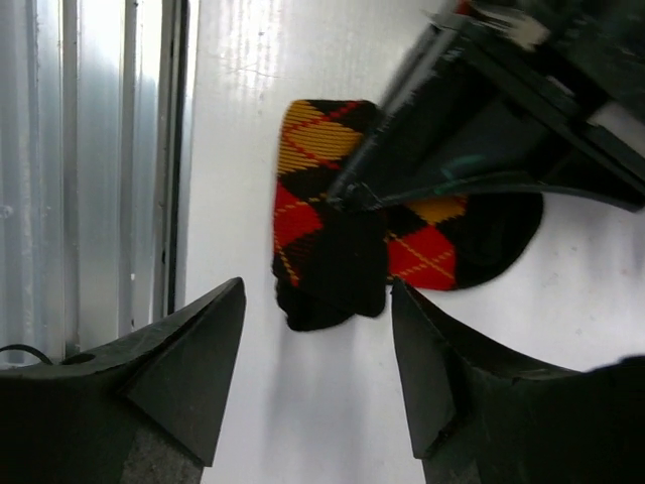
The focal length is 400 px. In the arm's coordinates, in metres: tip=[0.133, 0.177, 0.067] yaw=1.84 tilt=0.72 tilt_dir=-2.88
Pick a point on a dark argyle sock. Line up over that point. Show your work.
Dark argyle sock: pixel (330, 252)
Where the gripper would land: (319, 273)
Offset right in the picture ≈ 0.005 m
Offset up in the picture ≈ 0.009 m
Picture right, in the arm's axes = (cos(yaw), sin(yaw)) = (cos(1.84), sin(1.84)) = (-0.266, 0.964)
Picture up, in the arm's axes = (-sin(yaw), cos(yaw)) = (-0.964, -0.266)
Move = offset right × picture right + offset up × picture up = 0.005 × (-0.266, 0.964) + 0.009 × (-0.964, -0.266) = (-0.010, 0.002) m
Goal = tip + move = (0.133, 0.177) + (-0.010, 0.002) = (0.123, 0.179) m
Length of the move = √((-0.010)² + 0.002²) = 0.010 m
Lined up to begin with (within 0.02 m)? 0.010 < 0.02, so yes
